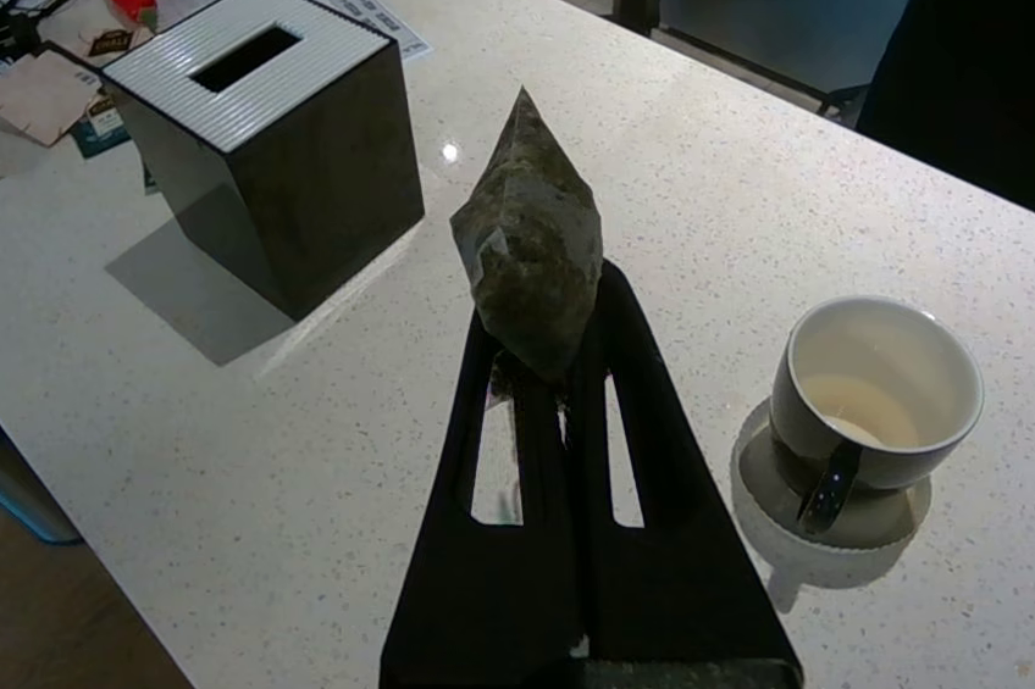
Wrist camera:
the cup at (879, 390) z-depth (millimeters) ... 411
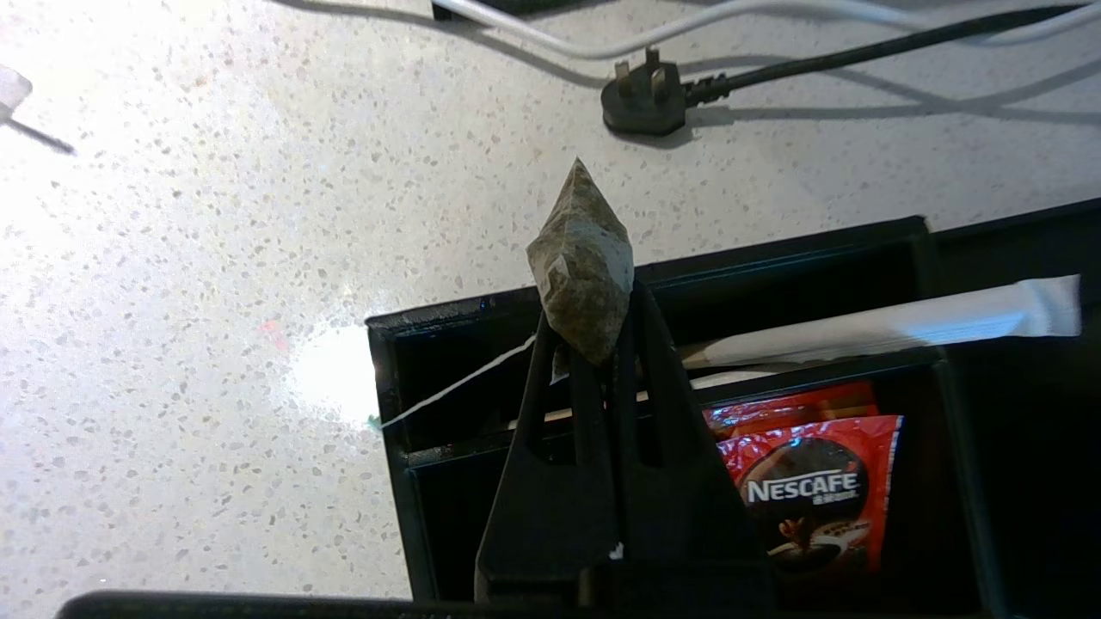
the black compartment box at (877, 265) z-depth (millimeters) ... 167
